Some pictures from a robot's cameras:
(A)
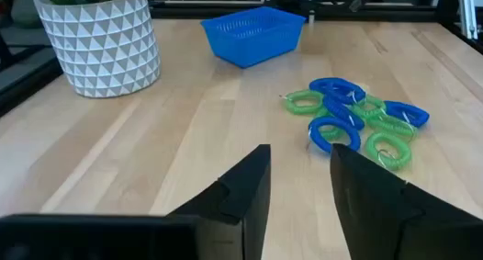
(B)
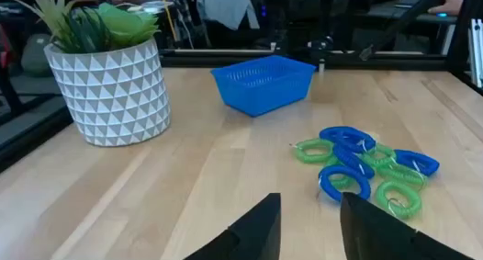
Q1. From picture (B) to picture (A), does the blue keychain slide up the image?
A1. yes

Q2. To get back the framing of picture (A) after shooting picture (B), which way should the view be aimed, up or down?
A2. down

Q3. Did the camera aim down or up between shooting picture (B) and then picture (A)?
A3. down

